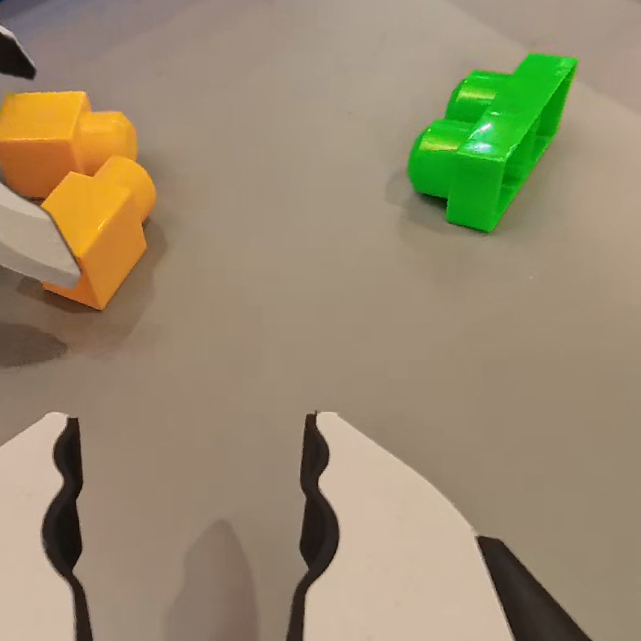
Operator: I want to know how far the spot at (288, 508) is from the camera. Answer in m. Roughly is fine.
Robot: 0.20 m
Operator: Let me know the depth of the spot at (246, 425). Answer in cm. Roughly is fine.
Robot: 22 cm
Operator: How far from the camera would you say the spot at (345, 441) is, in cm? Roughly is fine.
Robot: 11 cm
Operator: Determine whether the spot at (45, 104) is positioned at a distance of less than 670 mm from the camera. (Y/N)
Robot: Y
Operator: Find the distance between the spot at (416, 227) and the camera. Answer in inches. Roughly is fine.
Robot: 11 in
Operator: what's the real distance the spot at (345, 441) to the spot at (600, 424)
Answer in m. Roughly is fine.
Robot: 0.14 m
